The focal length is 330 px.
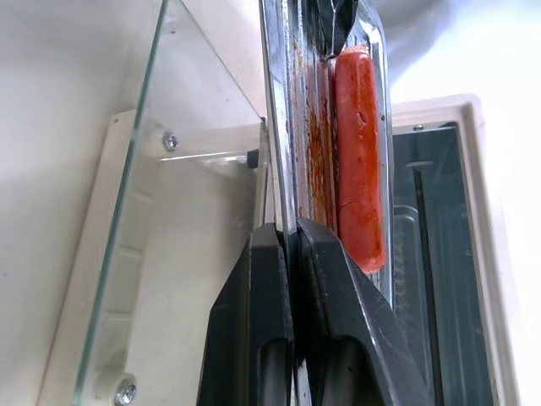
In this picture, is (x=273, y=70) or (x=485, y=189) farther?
(x=485, y=189)

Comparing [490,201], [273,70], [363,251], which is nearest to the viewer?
[273,70]

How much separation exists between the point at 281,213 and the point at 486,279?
0.550 ft

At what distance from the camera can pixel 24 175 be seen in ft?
0.421

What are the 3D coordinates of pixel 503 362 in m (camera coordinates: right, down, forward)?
(0.126, 0.085, 0.175)

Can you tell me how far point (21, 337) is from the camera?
0.120 m

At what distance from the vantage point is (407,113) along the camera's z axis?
9.77 inches

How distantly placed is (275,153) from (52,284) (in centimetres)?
11.1

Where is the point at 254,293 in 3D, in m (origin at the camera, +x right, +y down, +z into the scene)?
(-0.002, 0.017, 0.062)

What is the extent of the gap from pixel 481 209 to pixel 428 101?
0.091 m

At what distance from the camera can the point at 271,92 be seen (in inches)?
3.21

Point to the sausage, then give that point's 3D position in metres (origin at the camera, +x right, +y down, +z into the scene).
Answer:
(360, 151), at (0.037, -0.020, 0.130)

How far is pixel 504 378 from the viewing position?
17.4 cm

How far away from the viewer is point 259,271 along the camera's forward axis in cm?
6.6

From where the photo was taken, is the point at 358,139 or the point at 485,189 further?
the point at 485,189

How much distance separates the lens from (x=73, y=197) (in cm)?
14.6

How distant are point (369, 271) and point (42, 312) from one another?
0.127 meters

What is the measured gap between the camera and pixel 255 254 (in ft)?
0.232
